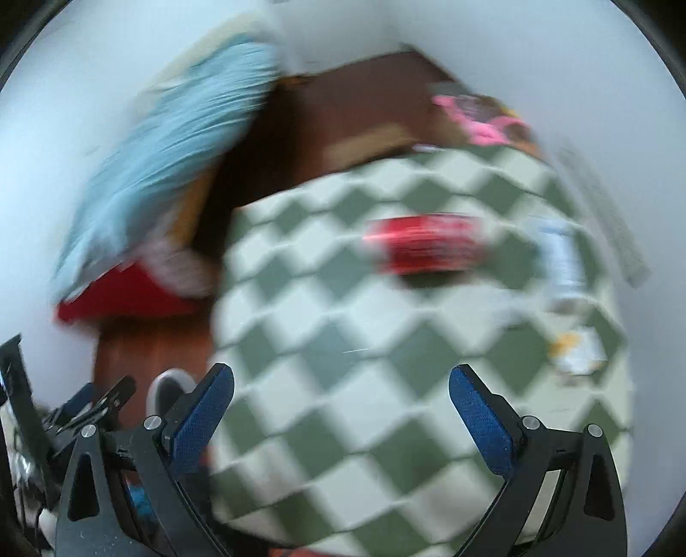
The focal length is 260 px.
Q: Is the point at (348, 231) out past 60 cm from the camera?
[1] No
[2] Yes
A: 1
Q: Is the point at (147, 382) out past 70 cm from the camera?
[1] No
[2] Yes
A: 2
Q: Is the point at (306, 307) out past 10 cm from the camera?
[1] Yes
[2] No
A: 1
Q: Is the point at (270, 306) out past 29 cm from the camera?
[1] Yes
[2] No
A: 1
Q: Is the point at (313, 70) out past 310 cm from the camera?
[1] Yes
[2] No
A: 2
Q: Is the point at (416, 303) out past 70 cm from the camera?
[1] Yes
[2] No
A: 2
